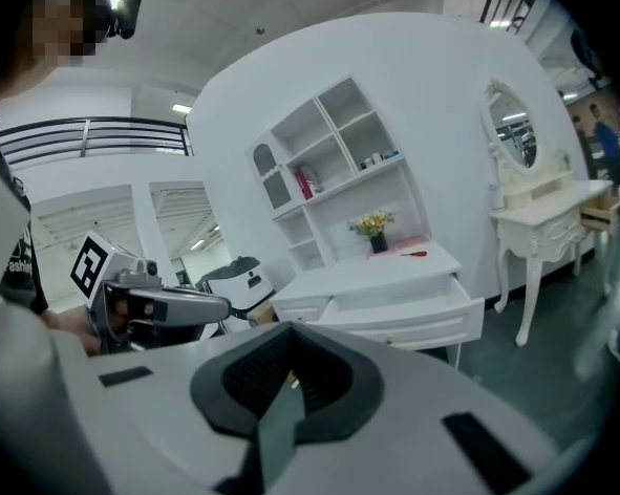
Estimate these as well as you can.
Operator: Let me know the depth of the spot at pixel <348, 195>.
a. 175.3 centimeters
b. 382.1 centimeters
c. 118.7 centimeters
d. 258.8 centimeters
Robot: c
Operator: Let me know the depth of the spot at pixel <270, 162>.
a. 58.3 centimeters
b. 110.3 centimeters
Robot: b
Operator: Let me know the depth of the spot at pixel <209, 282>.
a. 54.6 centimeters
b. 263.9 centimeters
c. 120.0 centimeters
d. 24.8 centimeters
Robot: c
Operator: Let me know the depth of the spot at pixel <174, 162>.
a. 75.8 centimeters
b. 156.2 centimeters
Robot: b
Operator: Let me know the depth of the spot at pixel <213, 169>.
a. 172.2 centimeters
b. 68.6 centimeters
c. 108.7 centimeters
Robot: a
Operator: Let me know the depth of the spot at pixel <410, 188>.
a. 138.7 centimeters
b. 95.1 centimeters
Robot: b
